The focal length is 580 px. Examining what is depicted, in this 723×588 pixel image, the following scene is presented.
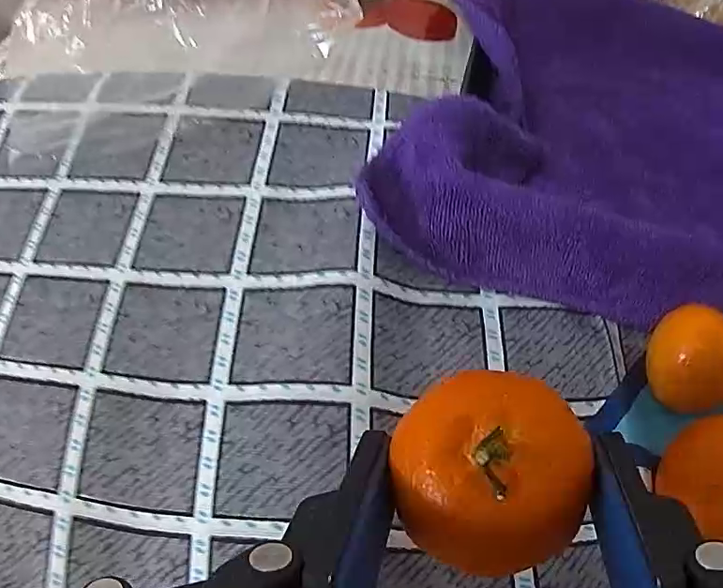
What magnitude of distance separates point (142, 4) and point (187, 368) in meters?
0.184

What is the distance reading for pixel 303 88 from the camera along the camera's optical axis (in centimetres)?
23.5

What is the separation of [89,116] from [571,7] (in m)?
0.252

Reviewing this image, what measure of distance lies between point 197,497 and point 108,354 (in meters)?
0.055

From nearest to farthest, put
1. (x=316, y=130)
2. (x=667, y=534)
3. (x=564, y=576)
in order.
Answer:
1. (x=667, y=534)
2. (x=564, y=576)
3. (x=316, y=130)

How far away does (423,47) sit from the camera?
0.930ft

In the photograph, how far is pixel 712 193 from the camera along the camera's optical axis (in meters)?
0.221

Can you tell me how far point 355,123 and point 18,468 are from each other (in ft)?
0.577

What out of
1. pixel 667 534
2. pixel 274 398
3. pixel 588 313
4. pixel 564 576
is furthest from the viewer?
pixel 588 313

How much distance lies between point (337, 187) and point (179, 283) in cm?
6.6

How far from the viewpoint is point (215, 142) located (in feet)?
0.717

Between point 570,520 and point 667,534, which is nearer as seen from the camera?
point 667,534

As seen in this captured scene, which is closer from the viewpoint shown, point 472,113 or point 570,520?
point 570,520

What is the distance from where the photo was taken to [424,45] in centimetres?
28.5

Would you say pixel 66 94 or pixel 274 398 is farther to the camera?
pixel 66 94

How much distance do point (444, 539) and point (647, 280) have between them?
116mm

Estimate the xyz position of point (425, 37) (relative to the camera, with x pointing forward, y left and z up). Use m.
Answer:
(0.290, -0.029, 0.138)

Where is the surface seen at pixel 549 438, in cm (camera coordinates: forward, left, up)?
(9.6, -3.3, -2.6)

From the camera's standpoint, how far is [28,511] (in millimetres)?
138

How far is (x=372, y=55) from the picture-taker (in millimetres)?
276

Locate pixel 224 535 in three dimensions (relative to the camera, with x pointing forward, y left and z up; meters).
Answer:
(0.138, 0.038, -0.061)

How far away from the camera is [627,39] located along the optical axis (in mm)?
278

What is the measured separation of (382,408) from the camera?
0.160 meters
